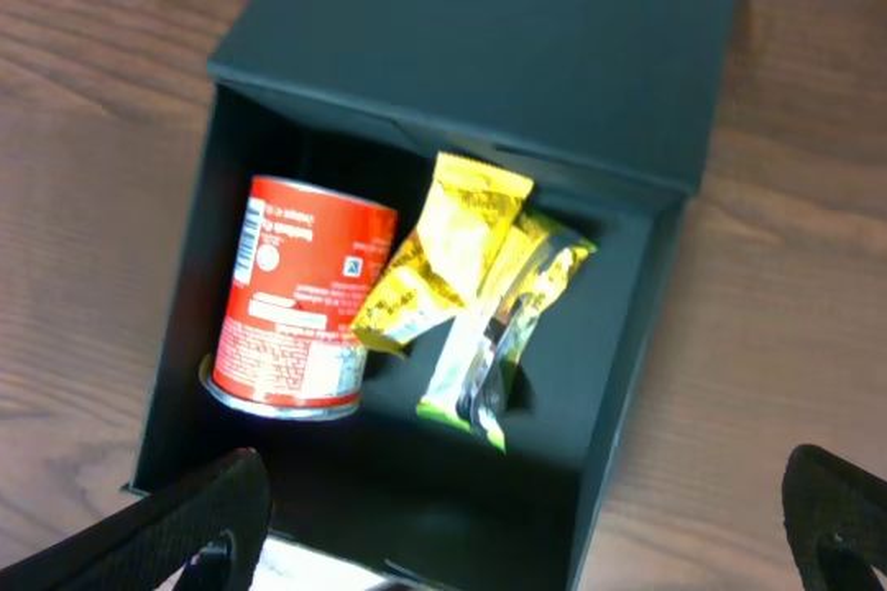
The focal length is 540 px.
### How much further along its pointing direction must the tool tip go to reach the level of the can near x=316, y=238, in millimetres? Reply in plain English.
The remaining forward travel before the fingers are even with the can near x=316, y=238 is 140 millimetres.

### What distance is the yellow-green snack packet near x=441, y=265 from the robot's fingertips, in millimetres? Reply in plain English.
Measured from the fingertips, the yellow-green snack packet near x=441, y=265 is 165 millimetres away.

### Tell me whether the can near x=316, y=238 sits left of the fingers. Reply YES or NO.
YES

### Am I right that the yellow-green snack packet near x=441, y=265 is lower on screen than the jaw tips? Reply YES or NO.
NO.

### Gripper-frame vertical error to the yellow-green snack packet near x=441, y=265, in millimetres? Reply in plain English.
In the gripper frame, the vertical correction needed to align with the yellow-green snack packet near x=441, y=265 is 20 millimetres down.

